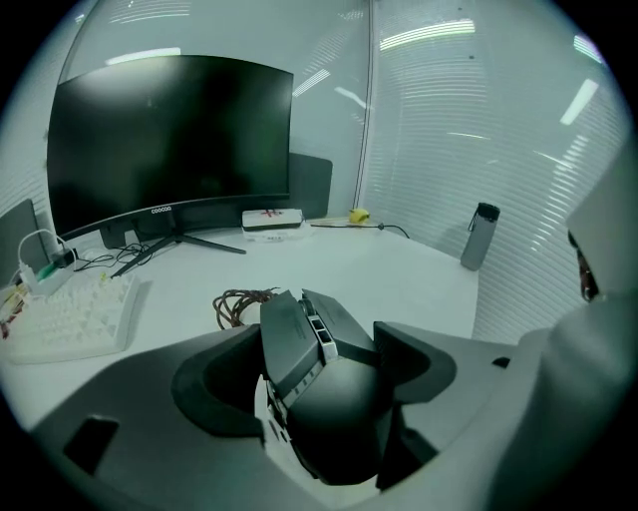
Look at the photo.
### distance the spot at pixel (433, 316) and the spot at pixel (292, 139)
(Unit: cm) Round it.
Looks like 66 centimeters.

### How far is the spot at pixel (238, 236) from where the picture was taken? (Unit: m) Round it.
I'd say 0.40 meters.

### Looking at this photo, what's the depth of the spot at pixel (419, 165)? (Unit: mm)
Its depth is about 504 millimeters.

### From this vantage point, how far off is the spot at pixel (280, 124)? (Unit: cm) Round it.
Roughly 31 centimeters from the viewpoint.

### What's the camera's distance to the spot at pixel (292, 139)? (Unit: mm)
Somewhere near 474 millimeters.

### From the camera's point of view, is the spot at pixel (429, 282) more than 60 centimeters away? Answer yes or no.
No

